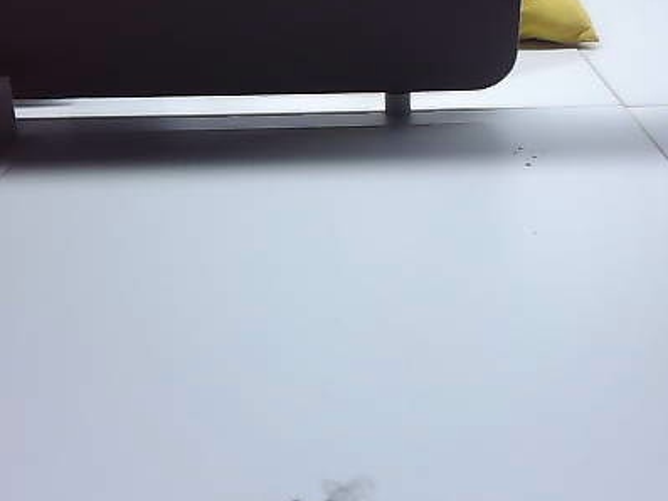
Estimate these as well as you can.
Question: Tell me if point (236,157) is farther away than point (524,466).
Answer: yes

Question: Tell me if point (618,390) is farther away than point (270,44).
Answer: no

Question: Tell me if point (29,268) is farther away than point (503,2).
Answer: no

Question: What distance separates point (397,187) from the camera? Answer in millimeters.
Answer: around 538mm

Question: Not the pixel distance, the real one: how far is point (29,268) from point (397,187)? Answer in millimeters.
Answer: around 241mm

